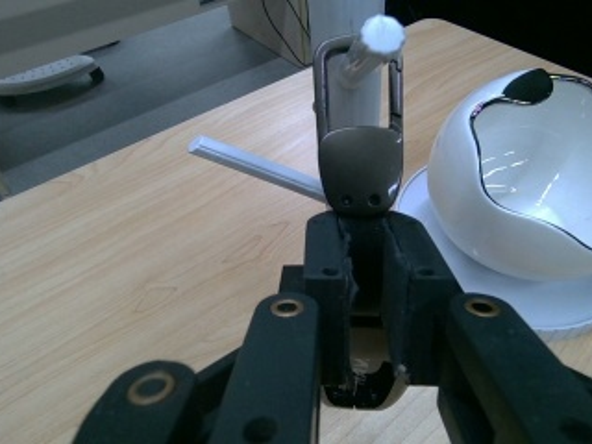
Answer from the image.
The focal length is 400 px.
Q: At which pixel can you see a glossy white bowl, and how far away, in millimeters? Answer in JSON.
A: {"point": [557, 176], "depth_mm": 273}
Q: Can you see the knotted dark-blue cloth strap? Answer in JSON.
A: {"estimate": false}
